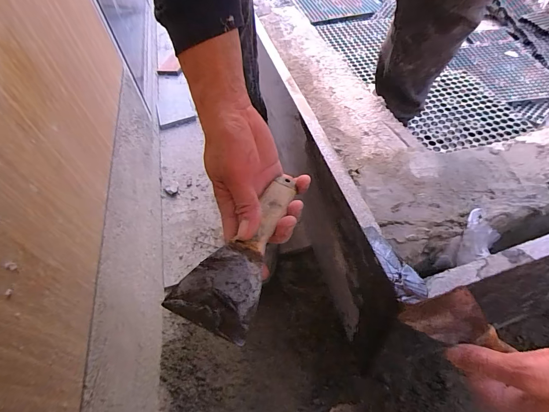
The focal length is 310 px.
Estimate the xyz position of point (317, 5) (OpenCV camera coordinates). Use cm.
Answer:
(31.1, -142.6, 221.7)

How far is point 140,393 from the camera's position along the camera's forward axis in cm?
47.4

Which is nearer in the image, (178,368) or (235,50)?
(235,50)

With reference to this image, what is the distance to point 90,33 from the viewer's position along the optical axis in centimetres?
64.8

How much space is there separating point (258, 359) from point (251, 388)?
48 millimetres

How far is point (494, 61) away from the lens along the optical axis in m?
1.496

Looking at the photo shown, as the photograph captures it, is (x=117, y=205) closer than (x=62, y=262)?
No

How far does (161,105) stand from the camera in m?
1.136

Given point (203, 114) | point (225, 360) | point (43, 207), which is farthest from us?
point (225, 360)

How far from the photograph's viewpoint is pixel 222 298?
266 mm

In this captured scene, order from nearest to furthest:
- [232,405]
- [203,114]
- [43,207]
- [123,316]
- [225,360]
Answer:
[203,114] → [43,207] → [123,316] → [232,405] → [225,360]

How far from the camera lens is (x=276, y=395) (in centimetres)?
55.3

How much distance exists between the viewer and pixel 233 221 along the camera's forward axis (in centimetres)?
30.9

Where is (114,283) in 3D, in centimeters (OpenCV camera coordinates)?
(-24.0, 11.7, 48.4)

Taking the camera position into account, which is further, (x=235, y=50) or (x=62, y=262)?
(x=62, y=262)

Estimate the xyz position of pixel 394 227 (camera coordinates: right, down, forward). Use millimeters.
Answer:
(139, 25, 353)

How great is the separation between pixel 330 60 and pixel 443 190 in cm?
36.3

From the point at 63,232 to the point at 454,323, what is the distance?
1.438 feet

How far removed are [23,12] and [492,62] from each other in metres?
1.827

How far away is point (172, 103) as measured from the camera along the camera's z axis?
3.742 feet

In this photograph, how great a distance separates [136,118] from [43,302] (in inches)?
23.99

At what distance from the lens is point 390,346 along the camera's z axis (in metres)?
0.562

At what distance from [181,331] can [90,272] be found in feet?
0.897
